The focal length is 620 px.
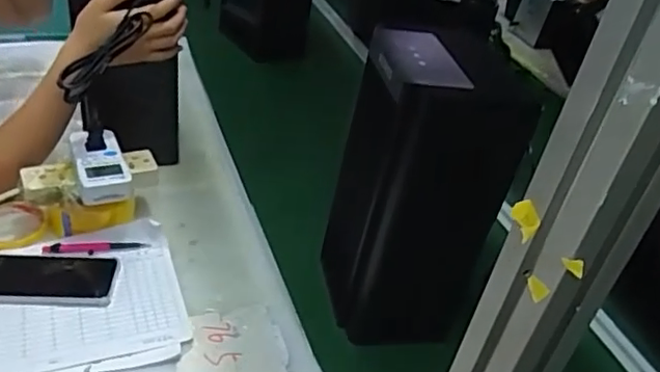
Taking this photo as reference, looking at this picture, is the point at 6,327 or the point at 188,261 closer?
the point at 6,327

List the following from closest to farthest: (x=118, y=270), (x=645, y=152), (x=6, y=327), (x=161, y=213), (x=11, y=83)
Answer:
(x=645, y=152), (x=6, y=327), (x=118, y=270), (x=161, y=213), (x=11, y=83)

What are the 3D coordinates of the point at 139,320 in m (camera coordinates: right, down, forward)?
(-0.227, 0.160, 0.738)

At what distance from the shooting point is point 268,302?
0.806 metres

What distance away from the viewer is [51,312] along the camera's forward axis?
730 millimetres

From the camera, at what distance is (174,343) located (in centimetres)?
71.5

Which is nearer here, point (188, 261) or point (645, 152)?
point (645, 152)

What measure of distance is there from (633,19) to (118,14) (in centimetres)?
71.0

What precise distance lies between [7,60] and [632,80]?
1.301m

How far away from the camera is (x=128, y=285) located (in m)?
0.794

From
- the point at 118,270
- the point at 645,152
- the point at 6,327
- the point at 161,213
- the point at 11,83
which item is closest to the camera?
the point at 645,152

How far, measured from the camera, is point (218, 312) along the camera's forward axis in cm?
76.6

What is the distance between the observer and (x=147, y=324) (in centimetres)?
73.4

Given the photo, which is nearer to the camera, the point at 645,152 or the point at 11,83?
the point at 645,152

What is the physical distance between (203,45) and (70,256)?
756 millimetres

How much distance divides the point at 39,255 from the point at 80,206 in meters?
0.081

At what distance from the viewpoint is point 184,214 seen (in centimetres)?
92.4

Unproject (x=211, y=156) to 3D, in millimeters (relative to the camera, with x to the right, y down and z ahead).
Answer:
(-203, -51, 1060)

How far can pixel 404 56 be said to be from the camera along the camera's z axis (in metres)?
0.665

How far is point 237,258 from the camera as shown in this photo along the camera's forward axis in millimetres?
883

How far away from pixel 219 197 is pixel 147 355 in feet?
1.125

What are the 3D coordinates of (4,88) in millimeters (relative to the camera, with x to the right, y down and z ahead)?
(-619, -185, 1180)

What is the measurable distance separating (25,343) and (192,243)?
0.842 ft
